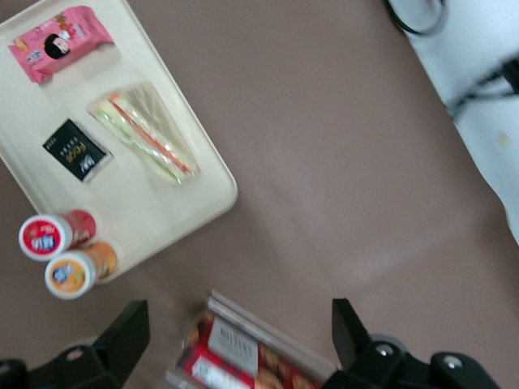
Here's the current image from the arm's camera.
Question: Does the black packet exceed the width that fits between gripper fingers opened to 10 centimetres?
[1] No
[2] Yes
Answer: 1

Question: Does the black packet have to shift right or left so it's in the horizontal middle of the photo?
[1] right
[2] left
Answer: 1

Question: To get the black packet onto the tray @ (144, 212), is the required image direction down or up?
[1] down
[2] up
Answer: 1

